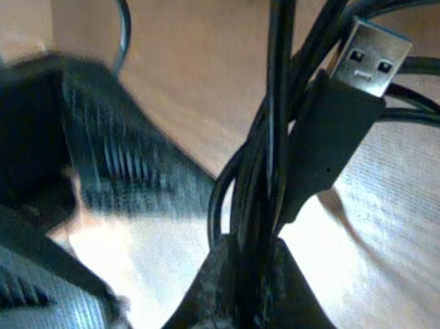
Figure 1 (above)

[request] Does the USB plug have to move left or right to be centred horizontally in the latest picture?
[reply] left
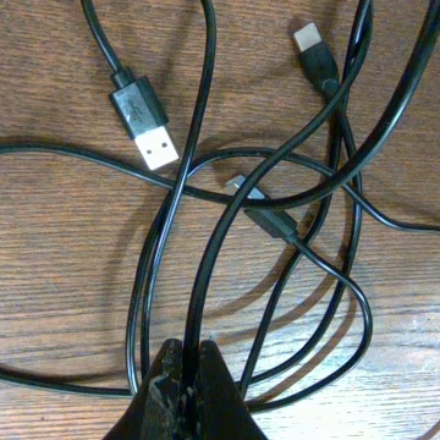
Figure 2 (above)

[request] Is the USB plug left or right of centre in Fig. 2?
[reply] left
